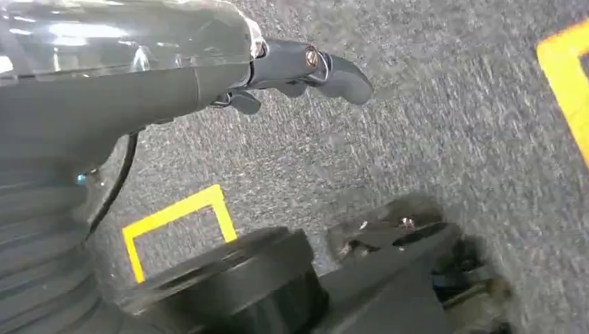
Input: Check which of pixel (x=154, y=185) and pixel (x=406, y=85) is farther from the camera. Answer in a sentence.
Output: Between pixel (x=154, y=185) and pixel (x=406, y=85), the greater distance from the camera belongs to pixel (x=154, y=185).
Input: For this image, is pixel (x=234, y=208) less than 100 cm away from the camera? Reply YES or NO.
Output: YES
Input: What's the z-distance of pixel (x=529, y=166) from the camera? Answer in a sentence.
Output: Pixel (x=529, y=166) appears at a camera distance of 48 cm.
Input: distance from camera to pixel (x=467, y=70)? Answer in a sentence.
Output: Along the camera's viewing axis, pixel (x=467, y=70) is 51 cm out.
Input: What is the Euclidean distance between pixel (x=406, y=85) and pixel (x=234, y=208)? Answer in a sentence.
Output: distance from pixel (x=406, y=85) to pixel (x=234, y=208) is roughly 45 cm
Input: Depth estimate for pixel (x=268, y=129), please. Answer in a sentence.
Output: Pixel (x=268, y=129) is at a depth of 66 cm.
